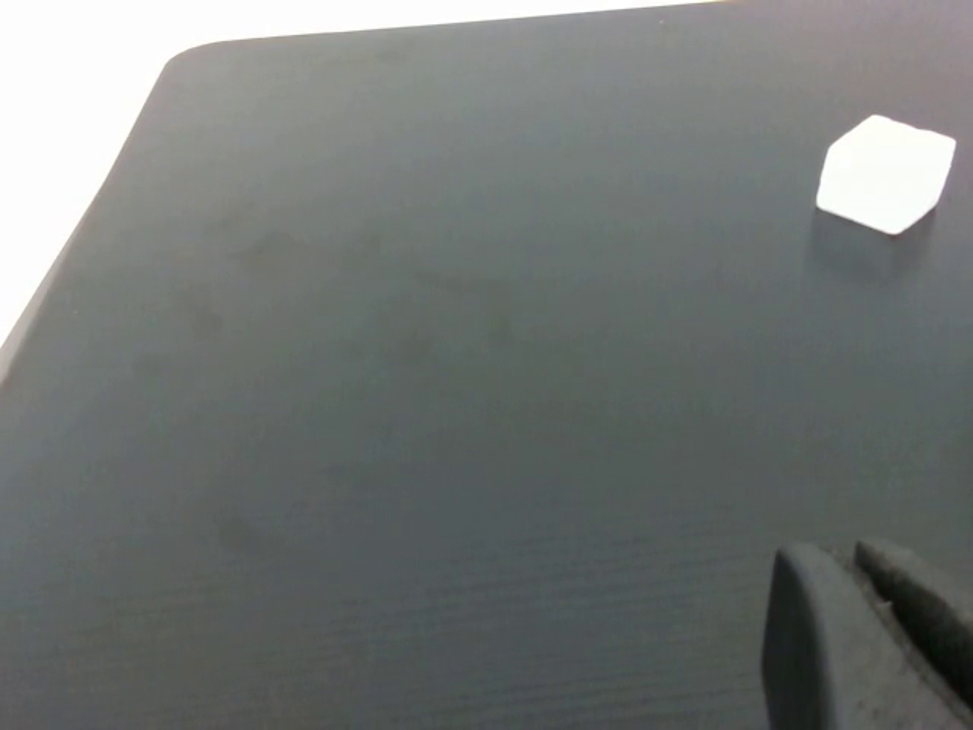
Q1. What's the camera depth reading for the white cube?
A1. ~34.7 centimeters

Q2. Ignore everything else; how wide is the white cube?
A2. ~4.5 centimeters

